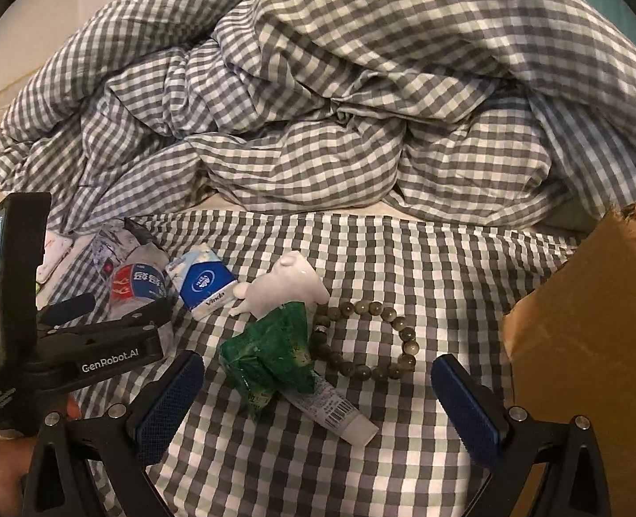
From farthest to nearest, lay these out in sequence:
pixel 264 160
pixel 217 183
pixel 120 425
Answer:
pixel 217 183 > pixel 264 160 > pixel 120 425

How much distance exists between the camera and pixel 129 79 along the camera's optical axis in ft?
0.818

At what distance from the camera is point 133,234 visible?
287mm

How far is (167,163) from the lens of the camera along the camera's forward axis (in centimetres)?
31.3

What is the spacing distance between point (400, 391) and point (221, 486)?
0.476 ft

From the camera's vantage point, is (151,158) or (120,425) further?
(151,158)

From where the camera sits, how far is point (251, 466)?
13.9cm

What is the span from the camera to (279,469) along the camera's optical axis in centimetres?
13.8

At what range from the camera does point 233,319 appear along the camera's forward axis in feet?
0.748

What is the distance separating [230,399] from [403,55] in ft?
1.079

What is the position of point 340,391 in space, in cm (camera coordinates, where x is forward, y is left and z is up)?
(18.0, -1.6, -9.5)

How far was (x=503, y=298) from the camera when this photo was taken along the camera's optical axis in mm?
211

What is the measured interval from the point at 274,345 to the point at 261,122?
249 mm

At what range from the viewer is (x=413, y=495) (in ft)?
0.385

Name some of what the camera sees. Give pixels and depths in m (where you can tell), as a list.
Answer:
- cardboard box (593, 345)
- green packet (274, 354): 0.165 m
- white tube (341, 411): 0.155 m
- bead bracelet (376, 340)

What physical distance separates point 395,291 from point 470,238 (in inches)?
4.27

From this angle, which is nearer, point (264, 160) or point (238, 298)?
point (238, 298)

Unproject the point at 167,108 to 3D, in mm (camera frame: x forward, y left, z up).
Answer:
(296, 207, 212)
